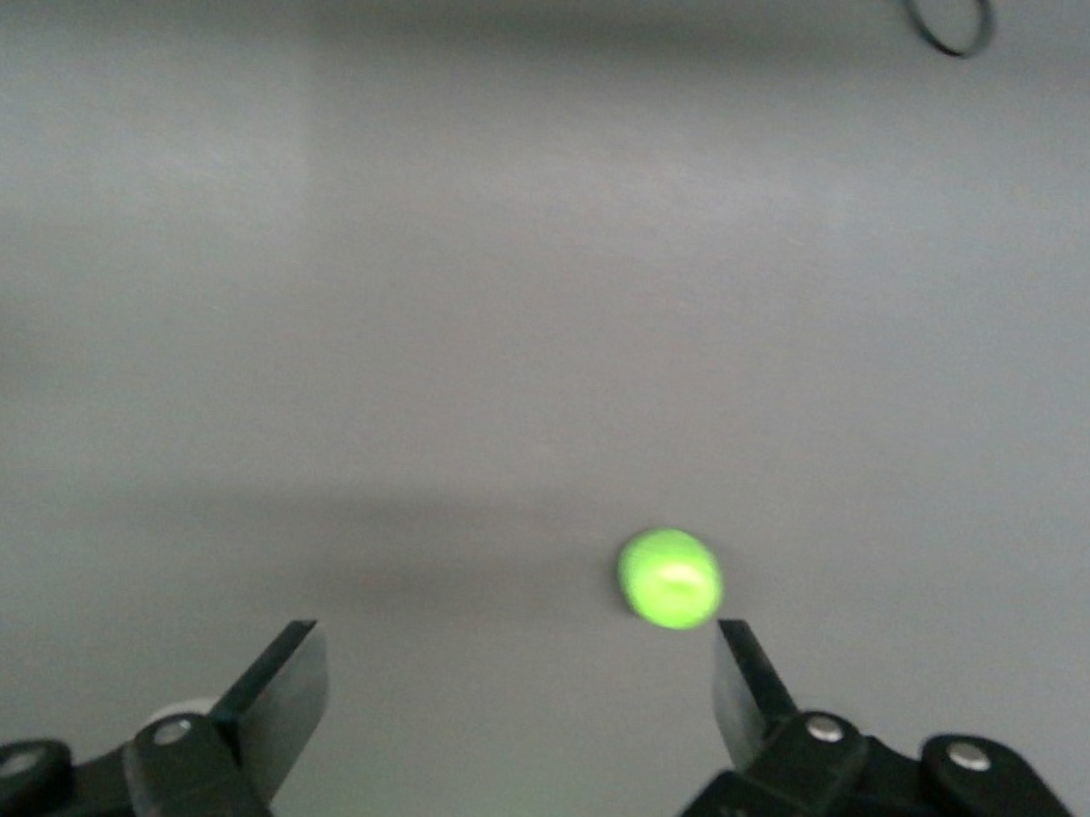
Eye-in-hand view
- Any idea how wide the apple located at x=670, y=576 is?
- 0.080 meters
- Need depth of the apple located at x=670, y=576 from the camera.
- 0.504 meters
